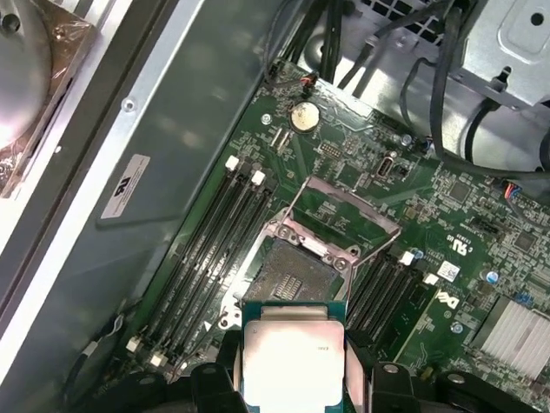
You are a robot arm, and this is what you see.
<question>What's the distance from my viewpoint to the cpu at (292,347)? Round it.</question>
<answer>Depth: 14 centimeters.</answer>
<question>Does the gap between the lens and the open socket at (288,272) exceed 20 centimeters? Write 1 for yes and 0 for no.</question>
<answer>1</answer>
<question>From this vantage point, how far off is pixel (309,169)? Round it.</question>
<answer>Looks like 25 centimeters.</answer>
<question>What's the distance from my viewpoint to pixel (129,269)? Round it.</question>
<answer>Close to 21 centimeters.</answer>
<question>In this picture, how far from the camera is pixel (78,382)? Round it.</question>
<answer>21 centimeters or so.</answer>
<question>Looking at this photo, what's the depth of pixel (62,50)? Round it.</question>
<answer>About 27 centimeters from the camera.</answer>
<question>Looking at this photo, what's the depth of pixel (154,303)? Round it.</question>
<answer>Roughly 26 centimeters.</answer>
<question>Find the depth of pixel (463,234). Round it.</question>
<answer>The camera is 25 centimeters from pixel (463,234).</answer>
